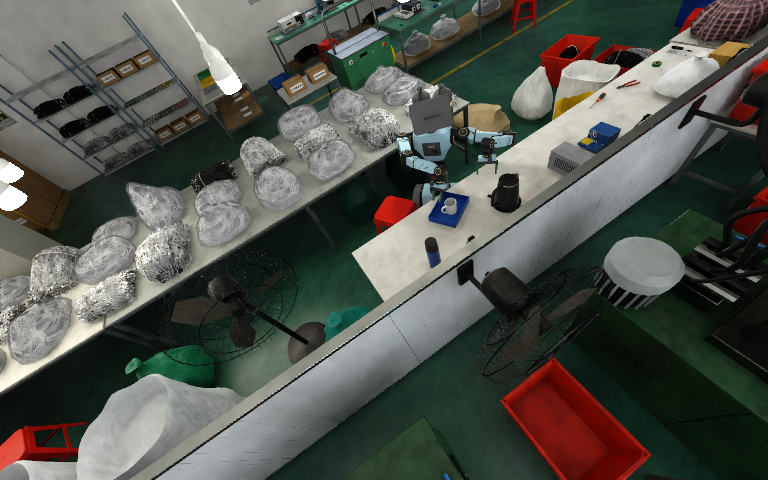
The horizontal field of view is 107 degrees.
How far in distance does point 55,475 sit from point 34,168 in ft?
22.14

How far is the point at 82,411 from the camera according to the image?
2769 millimetres

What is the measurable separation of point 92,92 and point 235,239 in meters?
5.18

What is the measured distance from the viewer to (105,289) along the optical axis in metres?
2.32

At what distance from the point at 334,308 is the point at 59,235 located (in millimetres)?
5681

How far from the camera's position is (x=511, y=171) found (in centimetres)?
210.7

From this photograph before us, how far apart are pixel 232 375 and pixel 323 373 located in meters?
1.65

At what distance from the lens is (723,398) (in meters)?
1.17

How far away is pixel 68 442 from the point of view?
7.947ft

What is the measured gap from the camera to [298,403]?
151.6cm

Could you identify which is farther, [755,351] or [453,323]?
[453,323]

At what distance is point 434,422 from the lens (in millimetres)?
1977

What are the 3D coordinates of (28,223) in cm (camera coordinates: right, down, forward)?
(-609.7, -28.3, 488.2)

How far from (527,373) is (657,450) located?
1380mm

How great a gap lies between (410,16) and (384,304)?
16.081ft

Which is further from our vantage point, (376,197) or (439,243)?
(376,197)

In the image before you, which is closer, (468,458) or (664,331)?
(664,331)

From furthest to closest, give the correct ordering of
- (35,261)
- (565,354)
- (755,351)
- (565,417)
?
(35,261) → (565,354) → (565,417) → (755,351)

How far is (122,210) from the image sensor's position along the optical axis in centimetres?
487.5

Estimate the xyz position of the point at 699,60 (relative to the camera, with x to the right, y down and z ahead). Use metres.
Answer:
(2.193, -1.247, 1.978)

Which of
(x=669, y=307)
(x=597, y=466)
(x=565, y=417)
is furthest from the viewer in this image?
(x=565, y=417)

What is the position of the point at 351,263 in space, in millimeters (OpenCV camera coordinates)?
(-337, 244, 2956)

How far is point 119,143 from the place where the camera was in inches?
231.32
